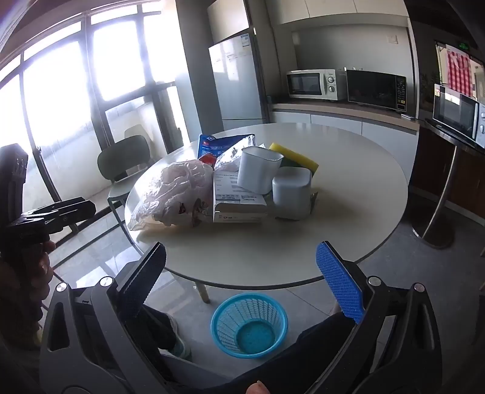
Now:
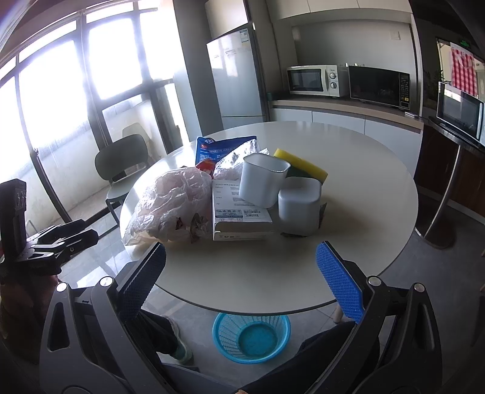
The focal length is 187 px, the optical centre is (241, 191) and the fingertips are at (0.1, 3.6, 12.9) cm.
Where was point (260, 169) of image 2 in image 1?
[256, 158]
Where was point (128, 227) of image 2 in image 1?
[133, 213]
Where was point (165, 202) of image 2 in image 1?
[169, 188]
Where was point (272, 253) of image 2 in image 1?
[267, 235]
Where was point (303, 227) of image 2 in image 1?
[295, 211]
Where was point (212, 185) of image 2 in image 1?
[213, 175]
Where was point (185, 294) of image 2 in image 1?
[185, 273]
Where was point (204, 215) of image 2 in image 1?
[205, 201]
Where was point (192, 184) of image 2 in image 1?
[195, 174]
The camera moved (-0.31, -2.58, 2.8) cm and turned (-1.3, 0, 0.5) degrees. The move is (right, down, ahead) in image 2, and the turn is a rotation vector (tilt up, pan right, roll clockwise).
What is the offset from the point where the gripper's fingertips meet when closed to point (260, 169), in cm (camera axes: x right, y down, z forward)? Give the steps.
Same point in image 1: (256, 158)
Lens distortion: small
Corrected for the turn = (256, 158) rotated by (1.3, 0, -0.5) degrees = (256, 153)
Disparity in y = 153 − 169 = -16 px
Pixels from centre = 153 − 191 = -38 px
Depth = (focal length × move down − pixels from centre × move ahead) / disparity = (187 × (-2.58) − (-38) × 2.8) / (-16) = (-482.46 − (-106.4)) / (-16) = -376.06 / (-16) = 23.5 cm
Right of the camera ≈ 2.5 cm
Down from the camera ≈ -2.9 cm
Offset = (right, down, depth) − fingertips = (2.5, -2.9, 23.5) − (0.1, 3.6, 12.9) = (2.4, -6.5, 10.6) cm
If I closed now, would that point be between the fingertips? no
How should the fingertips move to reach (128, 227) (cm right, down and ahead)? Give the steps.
Same point in image 1: (133, 213)
Lens distortion: too large to triangulate
Estimated depth ≈ 27.8 cm
Right of the camera ≈ -19.6 cm
Down from the camera ≈ 6.2 cm
Offset = (right, down, depth) − fingertips = (-19.6, 6.2, 27.8) − (0.1, 3.6, 12.9) = (-19.7, 2.6, 14.9) cm
If I closed now, would that point be between the fingertips? no
